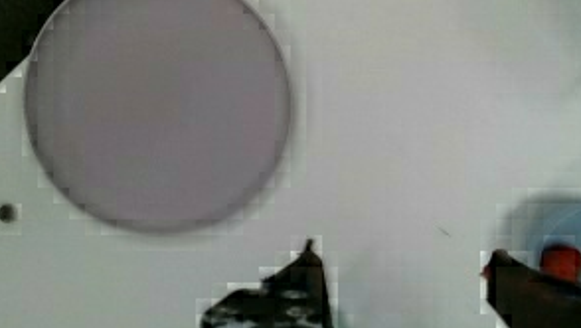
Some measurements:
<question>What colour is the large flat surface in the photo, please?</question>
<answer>The surface is a pale greyish white.</answer>
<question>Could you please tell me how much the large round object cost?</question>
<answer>Can't tell from the photo.</answer>
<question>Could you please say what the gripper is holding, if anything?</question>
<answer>Nothing that I can see.</answer>
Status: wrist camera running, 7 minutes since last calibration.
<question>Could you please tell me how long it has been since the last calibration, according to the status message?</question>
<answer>It has been 7 minutes since the last calibration.</answer>
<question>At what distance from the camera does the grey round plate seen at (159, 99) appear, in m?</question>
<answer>0.557</answer>
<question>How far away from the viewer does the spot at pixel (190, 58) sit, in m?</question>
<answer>0.560</answer>
